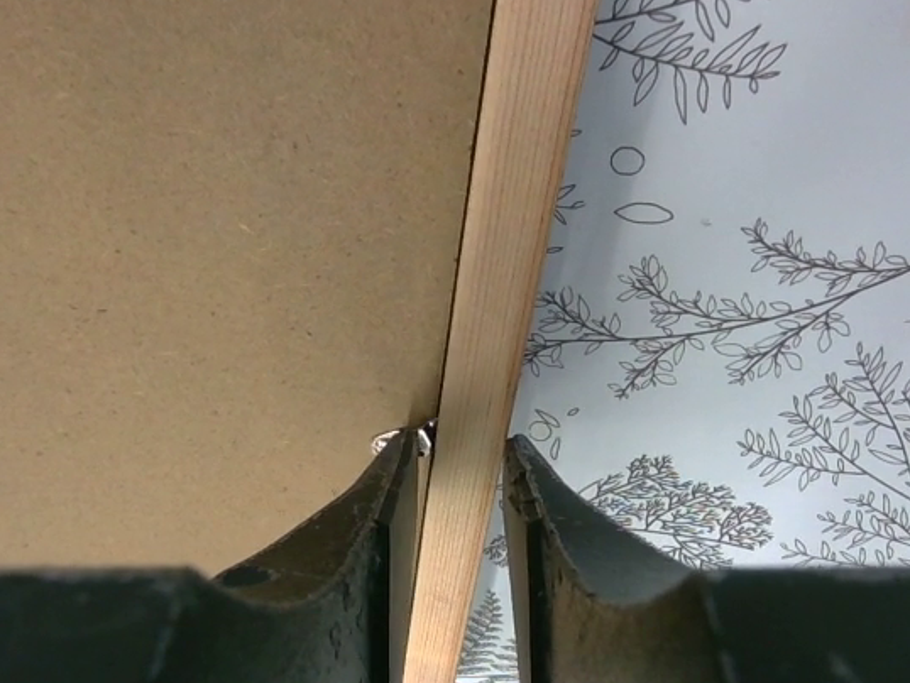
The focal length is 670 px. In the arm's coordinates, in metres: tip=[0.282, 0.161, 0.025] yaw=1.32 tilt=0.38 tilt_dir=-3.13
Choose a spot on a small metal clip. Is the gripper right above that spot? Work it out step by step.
Small metal clip: at (427, 433)
Spot straight below the gripper: (457, 450)
Gap right in the image ≈ -0.008 m
Gap up in the image ≈ -0.001 m
Image right, in the arm's axes = (cos(yaw), sin(yaw)) = (cos(1.32), sin(1.32)) = (0.248, 0.969)
Image up, in the arm's axes = (-sin(yaw), cos(yaw)) = (-0.969, 0.248)
Move = gap right * image right + gap up * image up = -0.008 * (0.248, 0.969) + (-0.001) * (-0.969, 0.248) = (-0.001, -0.008) m
New position = tip + move = (0.282, 0.161) + (-0.001, -0.008) = (0.281, 0.153) m
Length of the move = sqrt((-0.001)^2 + (-0.008)^2) = 0.008 m
Lined up (within 0.02 m)? 0.008 < 0.02, so yes
